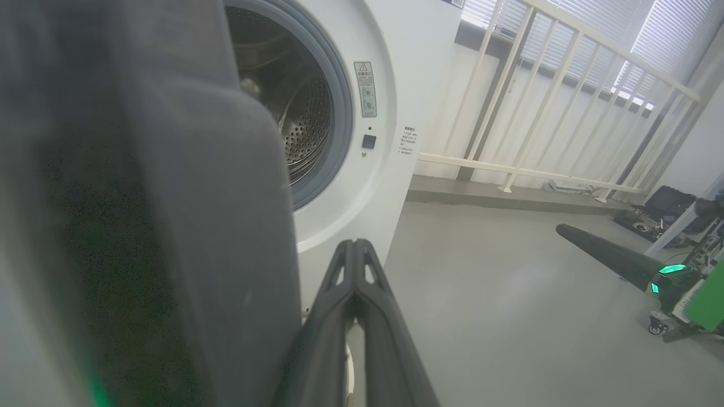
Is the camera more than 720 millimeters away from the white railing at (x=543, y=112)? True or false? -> true
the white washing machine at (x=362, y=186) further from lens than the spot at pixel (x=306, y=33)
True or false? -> true
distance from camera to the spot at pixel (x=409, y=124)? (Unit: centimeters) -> 44.6 centimeters from the camera.
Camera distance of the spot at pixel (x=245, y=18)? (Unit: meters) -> The spot at pixel (x=245, y=18) sits about 0.336 meters away.
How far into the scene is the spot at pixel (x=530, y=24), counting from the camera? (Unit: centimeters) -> It's about 121.6 centimeters away.
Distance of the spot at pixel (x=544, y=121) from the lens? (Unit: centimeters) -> Roughly 145.9 centimeters from the viewpoint.
